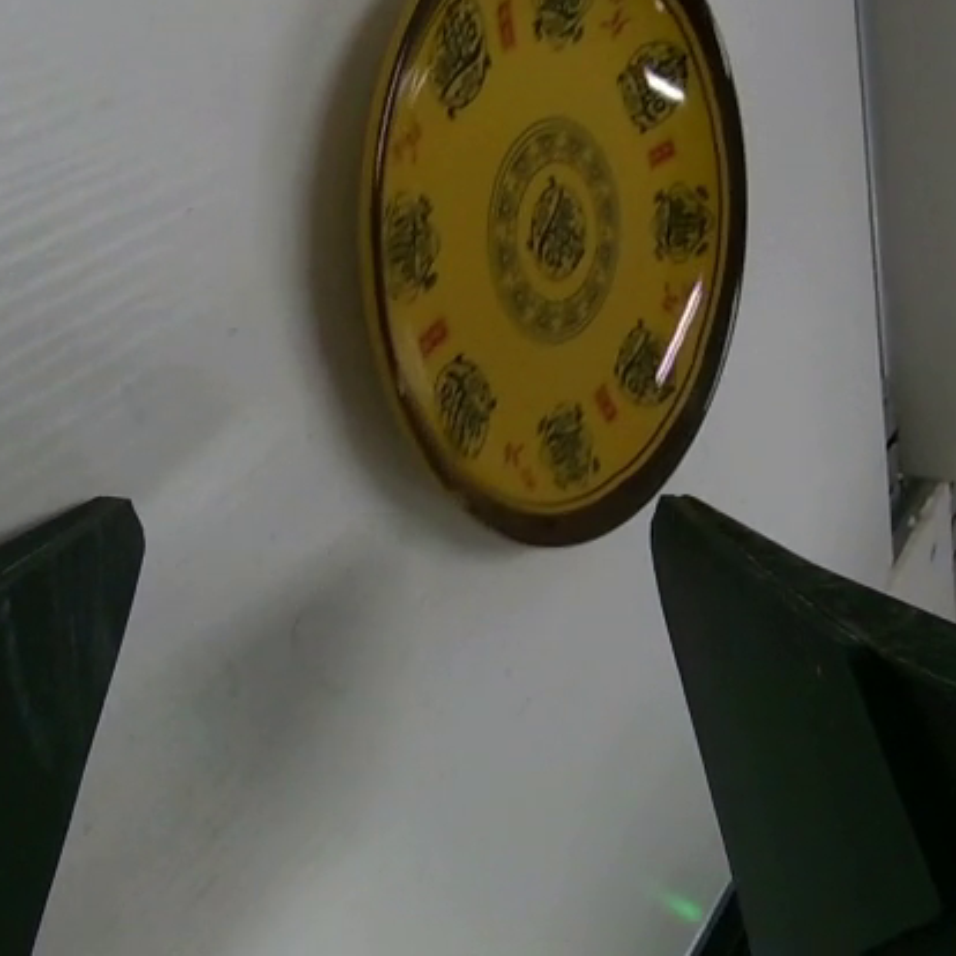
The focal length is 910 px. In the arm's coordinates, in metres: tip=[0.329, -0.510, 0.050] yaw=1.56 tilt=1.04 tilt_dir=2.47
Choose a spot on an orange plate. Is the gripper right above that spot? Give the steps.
Orange plate: pixel (550, 252)
Going straight down, the gripper lands at: (273, 486)
Error right in the image ≈ 0.080 m
Error up in the image ≈ 0.045 m
Image right, in the arm's axes = (cos(yaw), sin(yaw)) = (cos(1.56), sin(1.56)) = (0.011, 1.000)
Image up, in the arm's axes = (-sin(yaw), cos(yaw)) = (-1.000, 0.011)
Move = error right × image right + error up × image up = 0.080 × (0.011, 1.000) + 0.045 × (-1.000, 0.011) = (-0.044, 0.080) m
Goal = tip + move = (0.329, -0.510) + (-0.044, 0.080) = (0.285, -0.430) m
Distance to move = √((-0.044)² + 0.080²) = 0.091 m
Lined up (within 0.02 m)? 0.091 ≥ 0.02, so no
